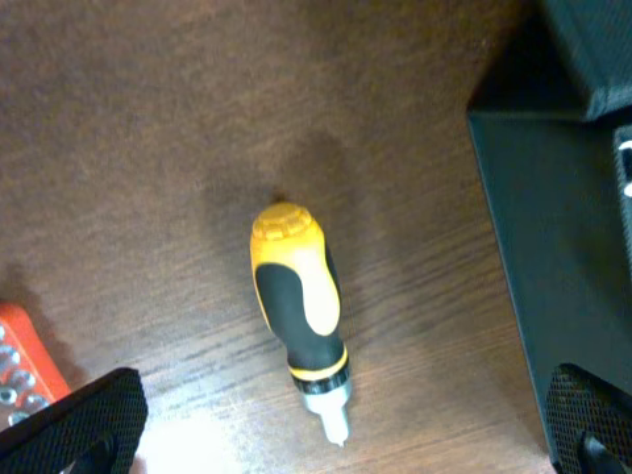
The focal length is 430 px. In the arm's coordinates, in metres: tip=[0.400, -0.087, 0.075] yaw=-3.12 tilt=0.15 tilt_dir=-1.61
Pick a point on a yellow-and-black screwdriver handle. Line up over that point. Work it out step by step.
Yellow-and-black screwdriver handle: pixel (296, 283)
Going straight down, the gripper lands at: (345, 259)
Offset right in the image ~ -0.016 m
Offset up in the image ~ 0.002 m
Image right, in the arm's axes = (cos(yaw), sin(yaw)) = (cos(-3.12), sin(-3.12)) = (-1.000, -0.022)
Image up, in the arm's axes = (-sin(yaw), cos(yaw)) = (0.022, -1.000)
Move = offset right * image right + offset up * image up = -0.016 * (-1.000, -0.022) + 0.002 * (0.022, -1.000) = (0.016, -0.002) m
New position = tip + move = (0.400, -0.087) + (0.016, -0.002) = (0.416, -0.089) m
Length of the move = sqrt(0.016**2 + (-0.002)**2) = 0.016 m
Lined up before the move (within 0.02 m)? 0.016 < 0.02, so yes
